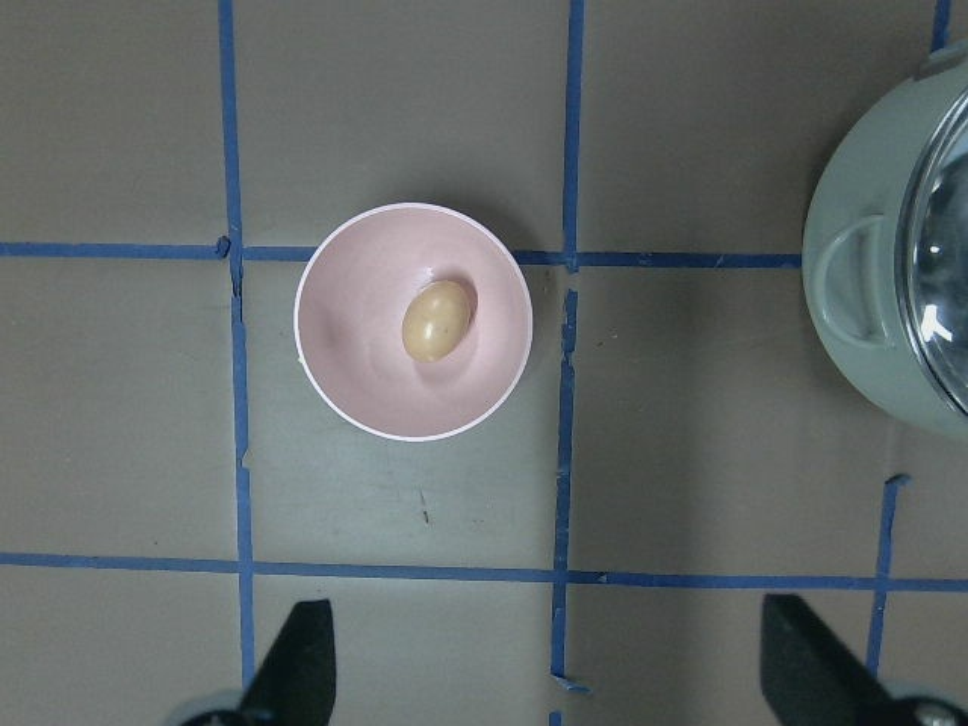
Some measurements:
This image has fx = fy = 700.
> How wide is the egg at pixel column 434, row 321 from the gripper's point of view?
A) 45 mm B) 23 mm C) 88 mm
A
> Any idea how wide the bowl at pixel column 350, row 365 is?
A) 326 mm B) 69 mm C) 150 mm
C
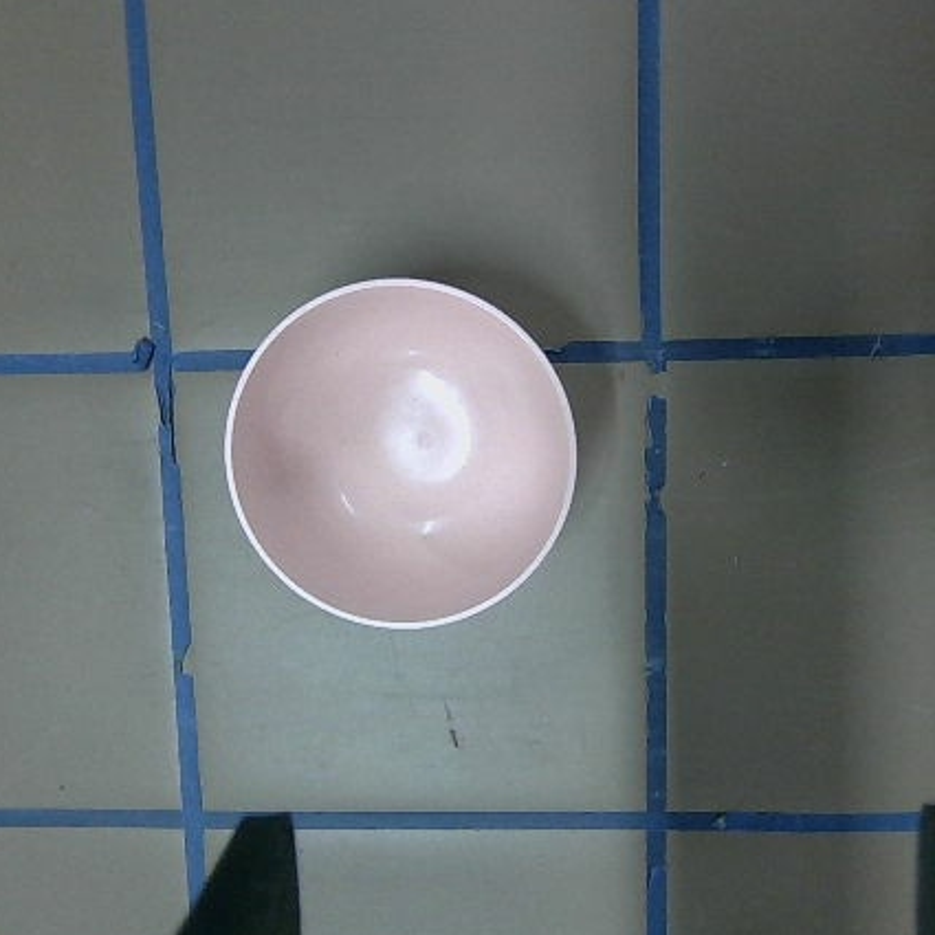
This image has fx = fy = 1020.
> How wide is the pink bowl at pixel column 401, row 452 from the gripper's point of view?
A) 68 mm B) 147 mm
B
